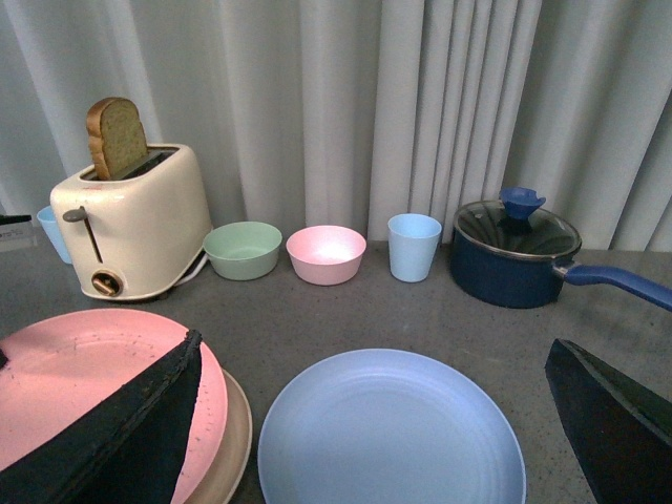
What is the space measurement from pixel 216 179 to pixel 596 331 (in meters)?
0.615

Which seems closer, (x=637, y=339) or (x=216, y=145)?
(x=637, y=339)

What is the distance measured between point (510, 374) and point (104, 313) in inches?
17.39

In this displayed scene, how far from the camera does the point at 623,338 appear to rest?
516 millimetres

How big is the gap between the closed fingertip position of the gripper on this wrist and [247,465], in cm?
31.8

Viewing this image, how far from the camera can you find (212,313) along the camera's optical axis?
1.806ft

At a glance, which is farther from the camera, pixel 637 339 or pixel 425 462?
pixel 637 339

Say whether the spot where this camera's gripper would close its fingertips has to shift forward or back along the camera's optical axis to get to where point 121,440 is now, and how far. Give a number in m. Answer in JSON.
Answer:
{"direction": "back", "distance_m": 0.032}

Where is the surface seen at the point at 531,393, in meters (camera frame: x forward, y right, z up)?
(0.442, 0.208, -0.145)

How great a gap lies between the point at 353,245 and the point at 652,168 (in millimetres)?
473

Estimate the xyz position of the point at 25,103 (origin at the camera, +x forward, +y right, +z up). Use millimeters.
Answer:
(659, -495, 245)

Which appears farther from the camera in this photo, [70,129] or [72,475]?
[70,129]

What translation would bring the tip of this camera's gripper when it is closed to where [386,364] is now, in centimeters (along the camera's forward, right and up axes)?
(34.8, 4.6, -9.3)

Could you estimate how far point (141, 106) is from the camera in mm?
629

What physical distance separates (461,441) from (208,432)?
0.230 meters

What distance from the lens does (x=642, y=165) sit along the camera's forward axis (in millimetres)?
636

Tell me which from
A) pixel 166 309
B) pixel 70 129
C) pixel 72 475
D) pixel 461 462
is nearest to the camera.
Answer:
pixel 72 475

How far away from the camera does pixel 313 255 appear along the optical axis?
26.23 inches

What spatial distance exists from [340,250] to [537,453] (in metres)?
0.387

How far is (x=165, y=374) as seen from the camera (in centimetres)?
8.3

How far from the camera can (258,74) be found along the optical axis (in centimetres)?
59.7

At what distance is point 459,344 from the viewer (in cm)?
50.5

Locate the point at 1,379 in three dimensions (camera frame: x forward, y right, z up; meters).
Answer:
(0.389, -0.314, -0.115)

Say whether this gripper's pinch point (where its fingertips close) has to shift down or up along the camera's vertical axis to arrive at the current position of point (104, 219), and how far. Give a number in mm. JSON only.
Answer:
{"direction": "up", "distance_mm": 66}

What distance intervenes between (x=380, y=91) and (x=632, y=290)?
403mm

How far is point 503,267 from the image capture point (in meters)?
0.535

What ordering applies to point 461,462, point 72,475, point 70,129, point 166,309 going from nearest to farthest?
point 72,475
point 461,462
point 166,309
point 70,129
